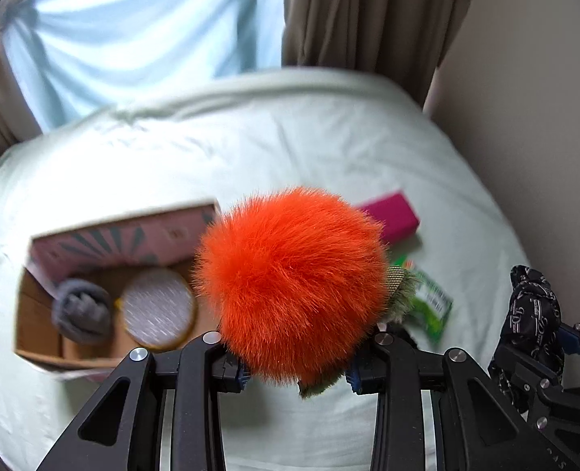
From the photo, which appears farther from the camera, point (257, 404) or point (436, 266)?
point (436, 266)

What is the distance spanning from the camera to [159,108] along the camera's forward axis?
0.508m

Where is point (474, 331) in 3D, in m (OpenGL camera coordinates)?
(0.258, -0.137, -0.263)

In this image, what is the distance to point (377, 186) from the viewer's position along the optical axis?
0.407m

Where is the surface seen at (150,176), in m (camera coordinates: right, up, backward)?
(-0.261, 0.108, -0.408)

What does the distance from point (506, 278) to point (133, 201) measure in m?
0.661

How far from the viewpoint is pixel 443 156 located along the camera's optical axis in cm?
46.2

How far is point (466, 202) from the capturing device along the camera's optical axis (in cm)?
38.9

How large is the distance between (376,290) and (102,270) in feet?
1.258

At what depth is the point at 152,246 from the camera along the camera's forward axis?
28.0 centimetres

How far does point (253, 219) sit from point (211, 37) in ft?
3.063

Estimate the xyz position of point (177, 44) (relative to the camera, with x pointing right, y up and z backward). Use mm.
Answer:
(-410, 677, -631)

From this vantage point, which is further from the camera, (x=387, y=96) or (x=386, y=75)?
(x=386, y=75)

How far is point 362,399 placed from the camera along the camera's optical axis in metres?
0.231

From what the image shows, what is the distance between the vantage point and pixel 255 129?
48.2 cm

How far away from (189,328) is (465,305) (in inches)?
14.63

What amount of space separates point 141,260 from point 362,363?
1.047 ft

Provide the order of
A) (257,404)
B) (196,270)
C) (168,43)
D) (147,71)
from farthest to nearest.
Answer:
1. (147,71)
2. (168,43)
3. (196,270)
4. (257,404)

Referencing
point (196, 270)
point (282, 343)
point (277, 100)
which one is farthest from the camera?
point (277, 100)

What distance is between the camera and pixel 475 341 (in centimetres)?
25.4

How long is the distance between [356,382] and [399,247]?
0.309m

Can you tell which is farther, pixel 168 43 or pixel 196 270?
pixel 168 43

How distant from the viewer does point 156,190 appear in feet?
1.280
